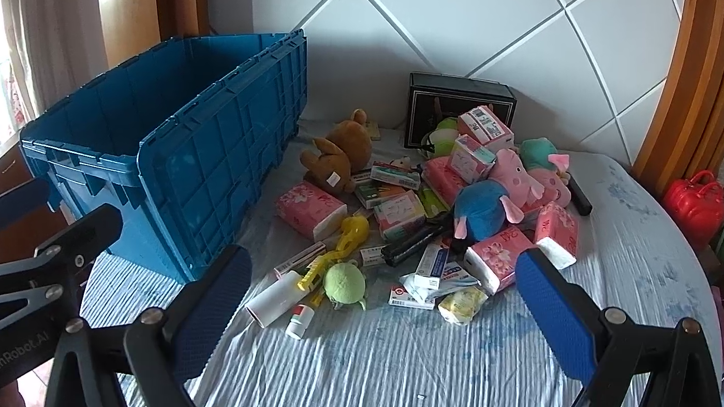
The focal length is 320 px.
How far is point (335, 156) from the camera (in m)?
0.634
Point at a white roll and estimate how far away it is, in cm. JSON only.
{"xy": [274, 300], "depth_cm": 41.4}
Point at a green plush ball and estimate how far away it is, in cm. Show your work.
Location: (344, 282)
Edges: (323, 285), (366, 285)
Apparent size = 366 - 323 = 43 px
Physical size ≈ 6.4 cm
Distance = focal length * physical size / apparent size = 320 * 6.4 / 43 = 47.6 cm
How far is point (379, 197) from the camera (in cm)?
60.8
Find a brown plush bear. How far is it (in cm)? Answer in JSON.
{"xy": [341, 151], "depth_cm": 64.8}
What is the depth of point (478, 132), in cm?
65.6
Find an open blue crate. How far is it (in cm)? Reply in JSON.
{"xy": [175, 159], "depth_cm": 29.8}
